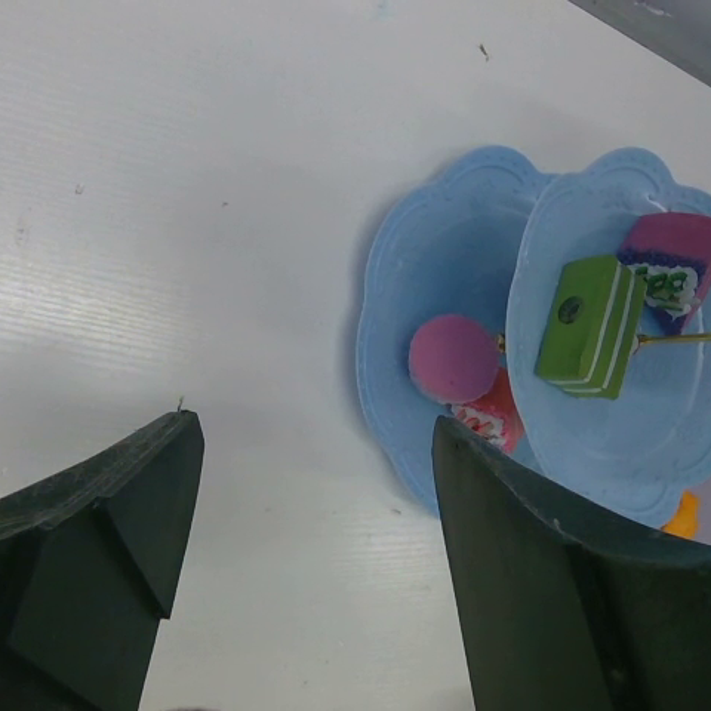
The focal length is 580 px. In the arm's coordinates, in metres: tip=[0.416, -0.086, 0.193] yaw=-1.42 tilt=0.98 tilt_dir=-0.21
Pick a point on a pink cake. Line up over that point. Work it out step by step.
Pink cake: at (677, 251)
Going straight down, the gripper lands at: (172, 391)
Error right in the image ≈ 0.230 m
Error up in the image ≈ 0.074 m
Image right, in the arm's axes = (cos(yaw), sin(yaw)) = (cos(-1.42), sin(-1.42)) = (0.150, -0.989)
Image up, in the arm's axes = (-sin(yaw), cos(yaw)) = (0.989, 0.150)
Move = error right × image right + error up × image up = 0.230 × (0.150, -0.989) + 0.074 × (0.989, 0.150) = (0.108, -0.216) m
New position = tip + move = (0.416, -0.086) + (0.108, -0.216) = (0.524, -0.302) m
Length of the move = √(0.108² + (-0.216)²) = 0.241 m
Lined up before the move (within 0.02 m)? 0.241 ≥ 0.02, so no
